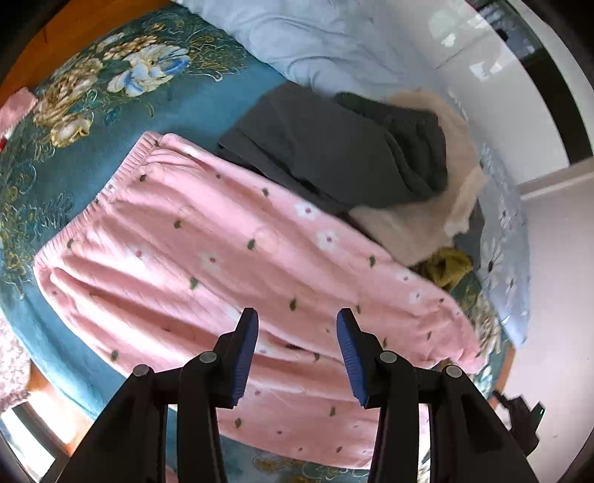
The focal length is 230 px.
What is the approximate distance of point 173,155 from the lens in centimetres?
28.1

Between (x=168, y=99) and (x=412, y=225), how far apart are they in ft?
1.568

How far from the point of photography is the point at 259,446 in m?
0.237

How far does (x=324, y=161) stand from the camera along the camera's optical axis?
0.289m

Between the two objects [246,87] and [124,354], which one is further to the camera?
[246,87]

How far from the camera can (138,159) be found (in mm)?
258

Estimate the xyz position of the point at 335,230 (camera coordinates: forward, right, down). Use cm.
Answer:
(33.9, 5.8, -1.6)

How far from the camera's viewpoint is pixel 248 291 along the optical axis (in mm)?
276

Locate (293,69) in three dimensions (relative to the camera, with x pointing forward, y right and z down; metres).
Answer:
(0.386, -0.008, -0.368)

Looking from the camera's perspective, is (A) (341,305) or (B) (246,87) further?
(B) (246,87)

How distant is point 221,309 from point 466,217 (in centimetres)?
36.1

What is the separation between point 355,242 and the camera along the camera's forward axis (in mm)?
340

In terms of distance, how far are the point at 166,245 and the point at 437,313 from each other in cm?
48.2

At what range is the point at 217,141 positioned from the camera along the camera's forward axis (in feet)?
1.093

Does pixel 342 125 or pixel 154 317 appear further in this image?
pixel 342 125

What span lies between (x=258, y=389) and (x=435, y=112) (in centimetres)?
53.8

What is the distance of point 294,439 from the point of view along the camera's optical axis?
0.257 metres

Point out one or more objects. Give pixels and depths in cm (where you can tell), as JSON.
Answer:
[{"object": "teal floral blanket", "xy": [110, 111]}, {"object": "dark grey folded garment", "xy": [319, 156], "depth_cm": 28.8}]
